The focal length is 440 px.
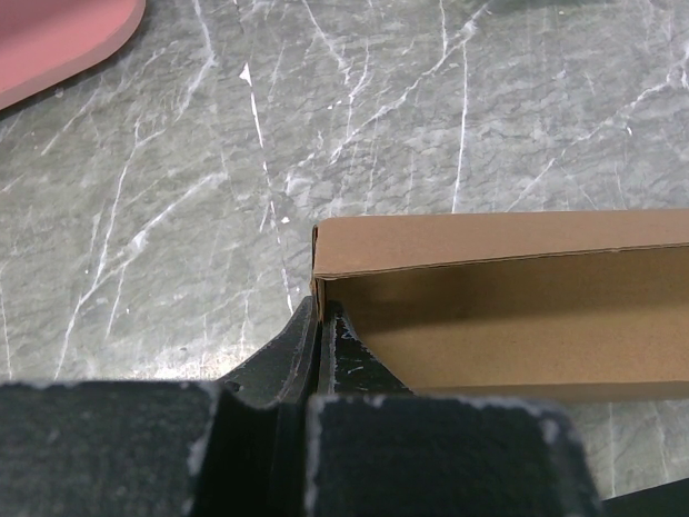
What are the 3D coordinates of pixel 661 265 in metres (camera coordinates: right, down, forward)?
(0.128, 0.003, 0.174)

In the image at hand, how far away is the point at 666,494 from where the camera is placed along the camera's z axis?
300 mm

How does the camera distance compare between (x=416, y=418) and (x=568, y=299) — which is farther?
(x=568, y=299)

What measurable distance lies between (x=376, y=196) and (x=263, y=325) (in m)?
0.144

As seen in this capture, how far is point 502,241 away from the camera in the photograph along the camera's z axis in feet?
0.466

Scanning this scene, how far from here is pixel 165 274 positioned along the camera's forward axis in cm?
34.9

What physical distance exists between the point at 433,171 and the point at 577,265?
0.737 feet

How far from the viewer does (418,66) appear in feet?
1.399

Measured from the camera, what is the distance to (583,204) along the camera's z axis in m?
0.375

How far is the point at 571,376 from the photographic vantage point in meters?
0.150

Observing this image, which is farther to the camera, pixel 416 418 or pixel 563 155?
pixel 563 155

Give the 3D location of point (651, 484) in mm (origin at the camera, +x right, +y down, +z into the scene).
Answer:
(214, 158, 300)

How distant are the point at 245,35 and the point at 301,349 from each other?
0.430 metres

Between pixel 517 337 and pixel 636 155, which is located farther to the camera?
pixel 636 155

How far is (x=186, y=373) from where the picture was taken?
12.69 inches

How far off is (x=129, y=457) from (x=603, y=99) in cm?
49.7

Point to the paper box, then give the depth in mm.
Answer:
(513, 311), 161 mm

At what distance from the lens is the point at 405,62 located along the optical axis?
42.8 cm
